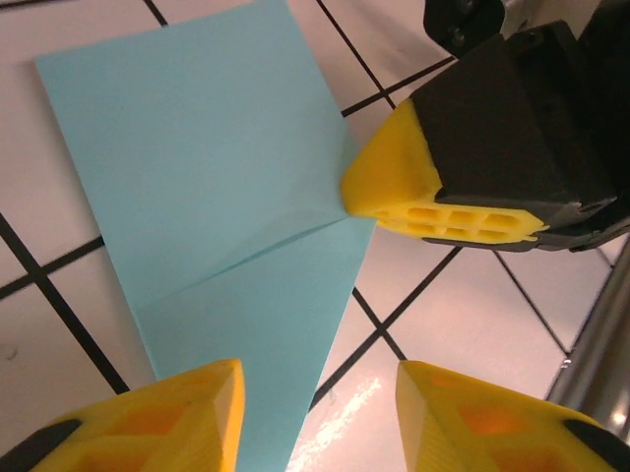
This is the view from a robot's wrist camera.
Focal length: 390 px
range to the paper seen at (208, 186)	16.6cm
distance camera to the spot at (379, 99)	23.3cm
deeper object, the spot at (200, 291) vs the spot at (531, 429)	the spot at (200, 291)
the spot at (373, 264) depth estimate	19.6cm
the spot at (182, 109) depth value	17.3cm
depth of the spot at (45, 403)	12.3cm
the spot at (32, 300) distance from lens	12.9cm
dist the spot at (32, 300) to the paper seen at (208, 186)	7.5cm
